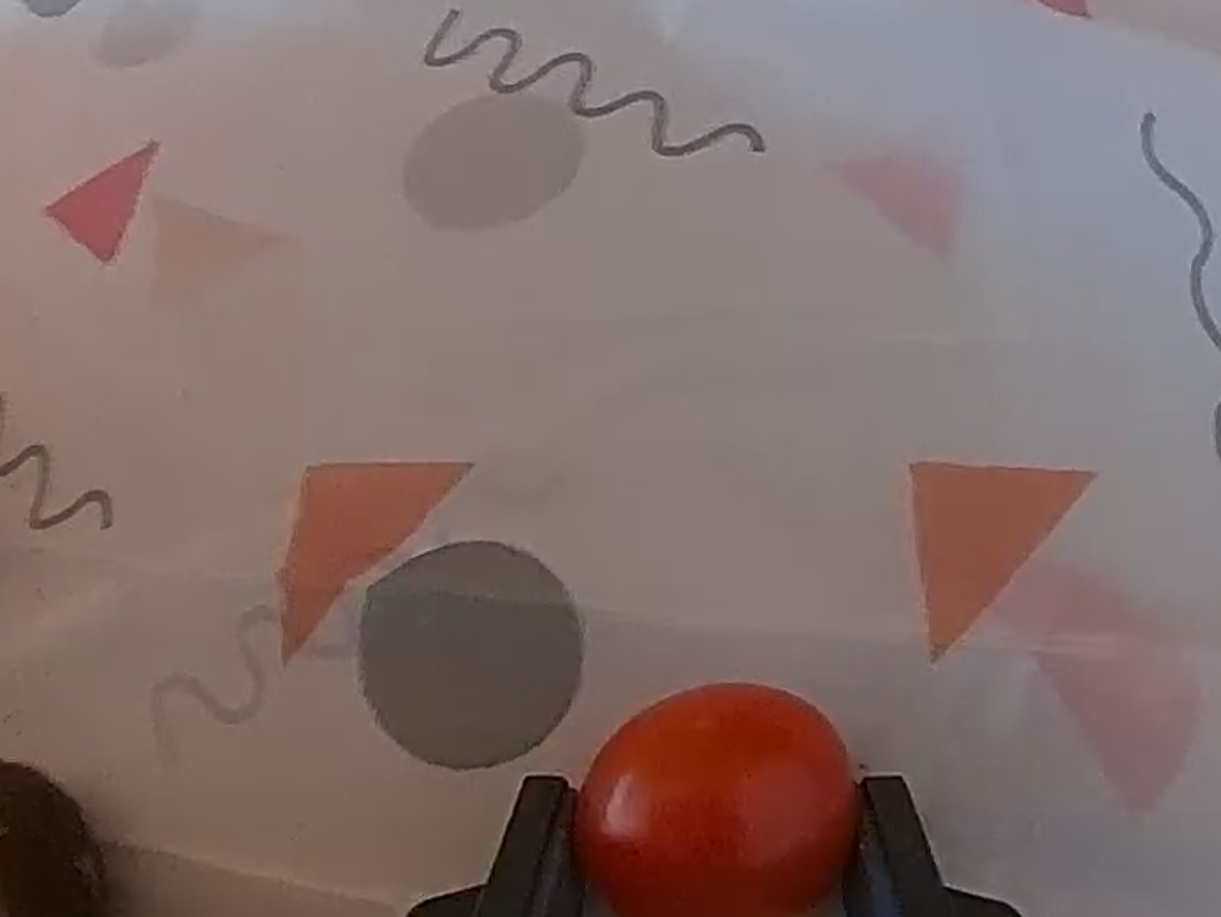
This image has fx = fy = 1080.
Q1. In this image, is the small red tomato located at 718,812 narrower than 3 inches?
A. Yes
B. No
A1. A

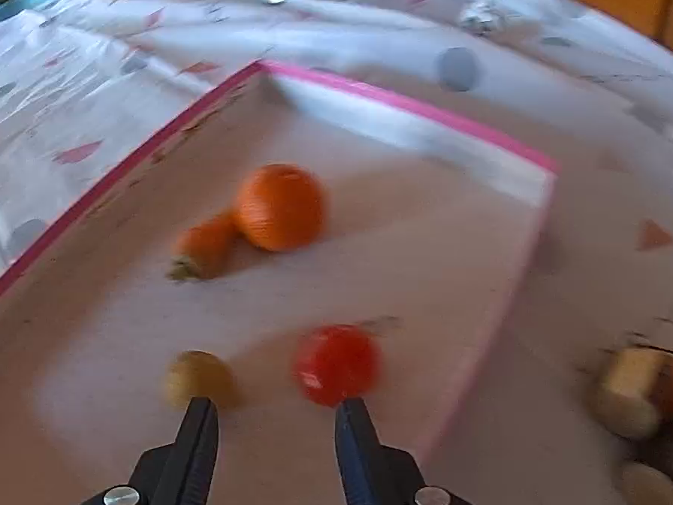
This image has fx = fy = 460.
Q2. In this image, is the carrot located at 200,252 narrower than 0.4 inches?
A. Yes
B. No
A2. B

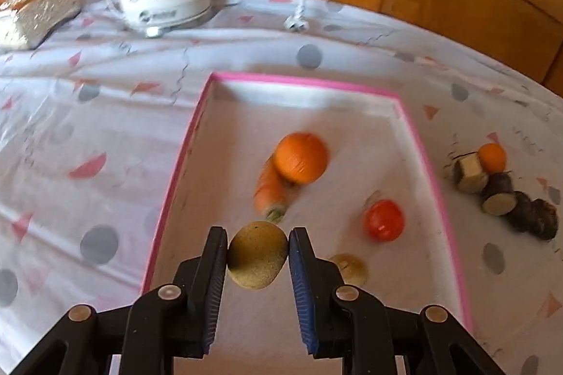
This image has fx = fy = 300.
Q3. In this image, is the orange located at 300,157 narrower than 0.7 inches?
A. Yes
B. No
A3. B

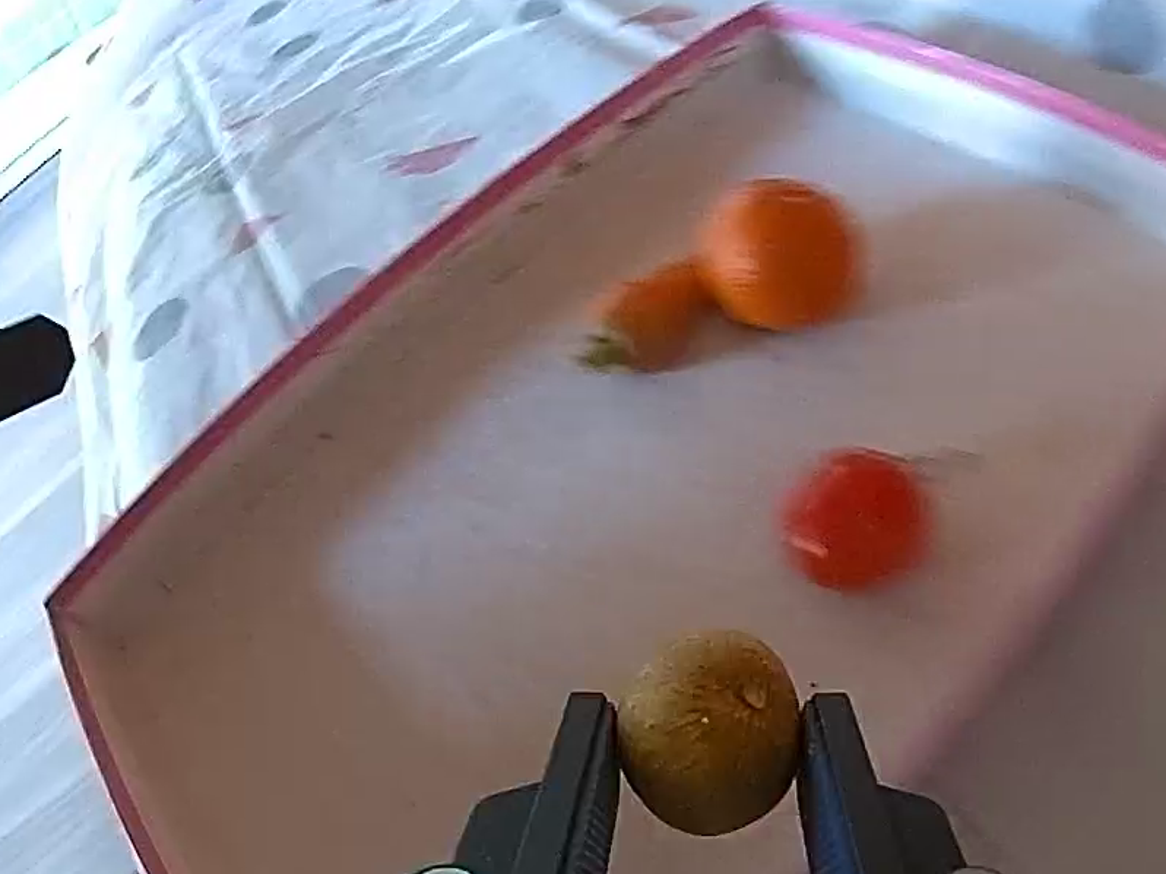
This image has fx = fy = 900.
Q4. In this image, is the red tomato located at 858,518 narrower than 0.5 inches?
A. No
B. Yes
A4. A

